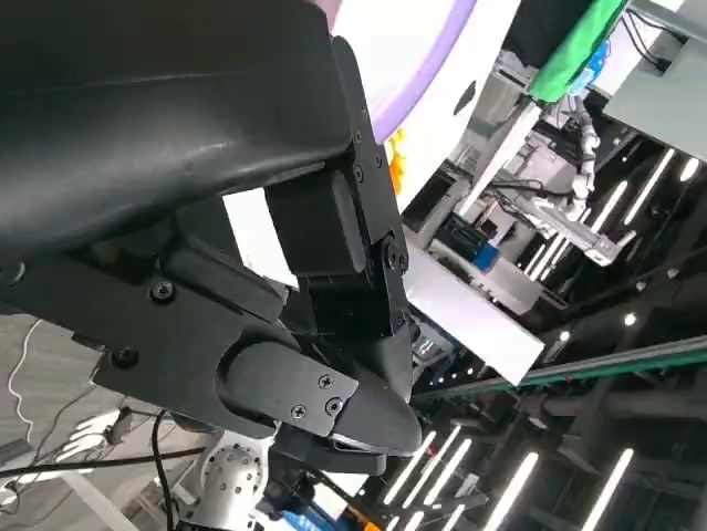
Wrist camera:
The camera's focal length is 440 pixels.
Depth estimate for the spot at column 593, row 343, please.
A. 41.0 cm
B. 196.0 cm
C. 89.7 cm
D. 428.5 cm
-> D
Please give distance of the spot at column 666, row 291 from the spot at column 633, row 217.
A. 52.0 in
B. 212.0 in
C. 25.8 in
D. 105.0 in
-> A
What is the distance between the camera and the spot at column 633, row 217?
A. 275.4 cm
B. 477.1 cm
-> B
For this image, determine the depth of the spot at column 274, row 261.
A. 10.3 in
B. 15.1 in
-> B
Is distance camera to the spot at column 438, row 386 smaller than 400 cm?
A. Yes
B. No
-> B
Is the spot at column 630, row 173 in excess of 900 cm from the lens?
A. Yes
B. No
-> B
